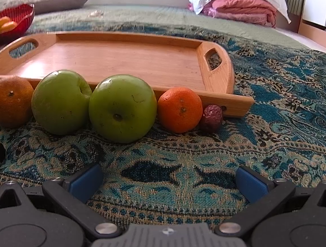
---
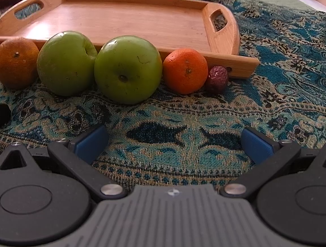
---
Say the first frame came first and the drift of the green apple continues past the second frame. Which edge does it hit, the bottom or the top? the top
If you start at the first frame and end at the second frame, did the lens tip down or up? down
